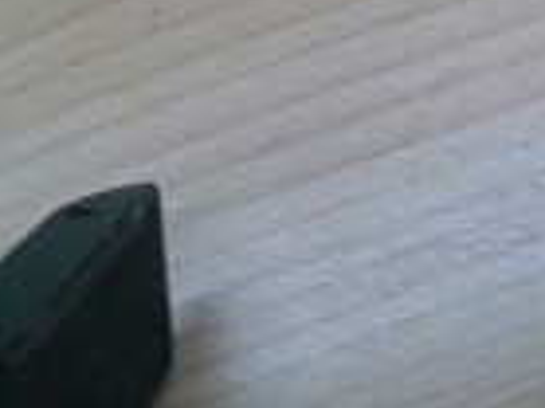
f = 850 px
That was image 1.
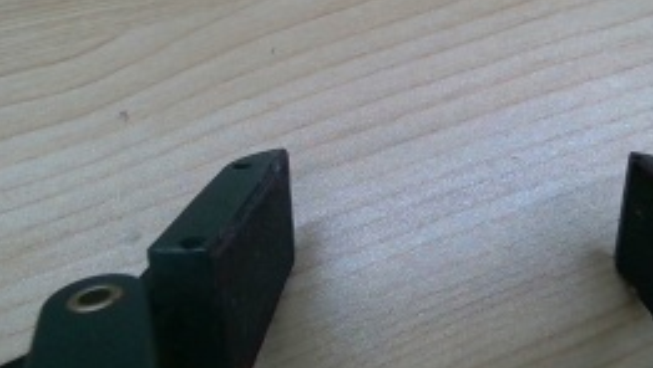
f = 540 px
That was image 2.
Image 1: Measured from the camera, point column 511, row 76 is 120 millimeters away.
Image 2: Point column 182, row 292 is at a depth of 66 millimeters.
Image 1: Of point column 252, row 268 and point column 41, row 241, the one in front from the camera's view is point column 41, row 241.
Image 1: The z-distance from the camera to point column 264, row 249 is 112 millimeters.
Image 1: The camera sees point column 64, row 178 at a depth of 121 millimeters.
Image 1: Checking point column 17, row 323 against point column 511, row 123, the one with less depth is point column 17, row 323.
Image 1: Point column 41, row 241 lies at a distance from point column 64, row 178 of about 43 millimeters.
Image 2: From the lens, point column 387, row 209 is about 111 millimeters away.
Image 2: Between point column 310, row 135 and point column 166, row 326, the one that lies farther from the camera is point column 310, row 135.
